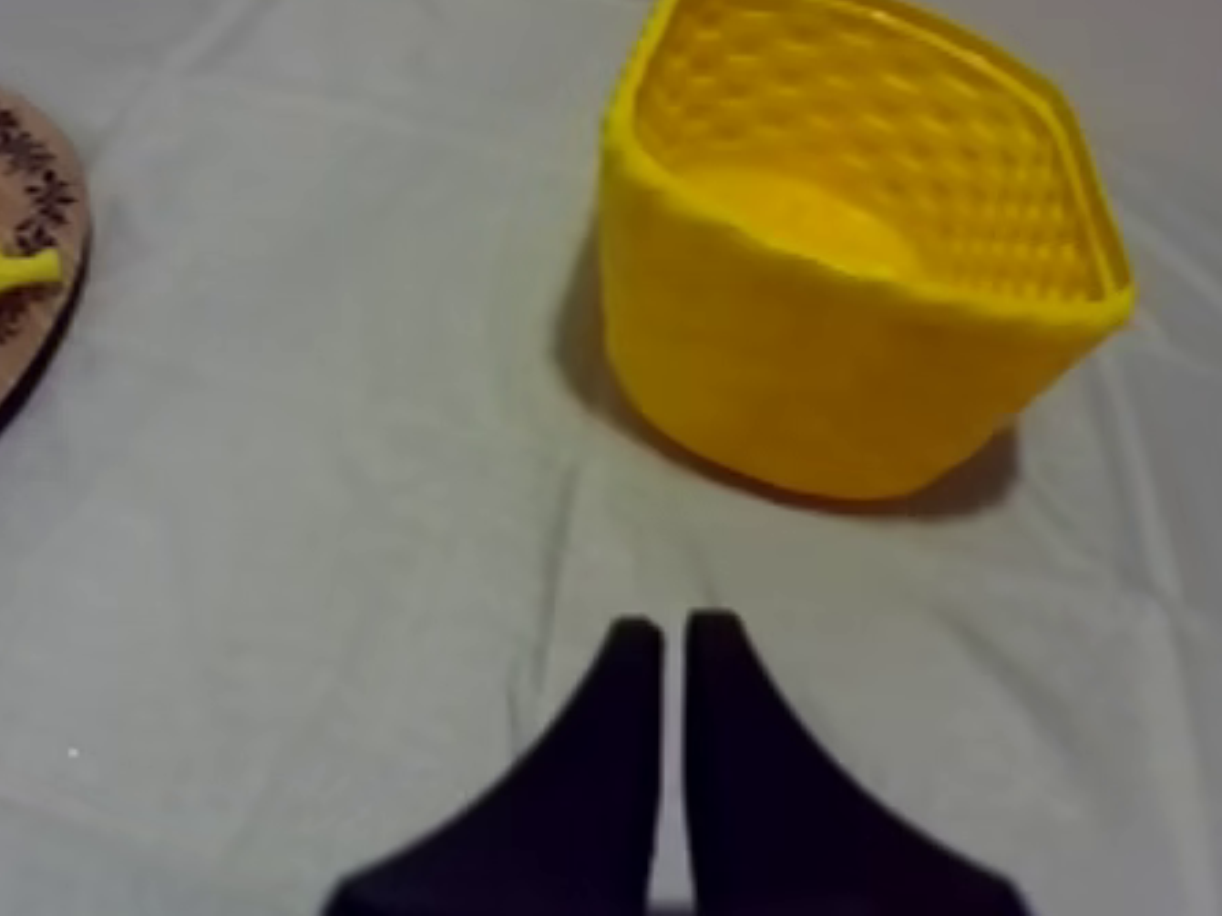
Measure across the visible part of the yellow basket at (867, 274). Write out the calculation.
Physical size ≈ 15.5 cm
Opposite edges: (604, 137), (1078, 356)
Size in the image = sqrt((1078 - 604)^2 + (356 - 137)^2) = 522 px
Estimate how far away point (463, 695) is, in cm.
27.9
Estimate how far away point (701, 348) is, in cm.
31.7
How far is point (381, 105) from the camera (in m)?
0.459
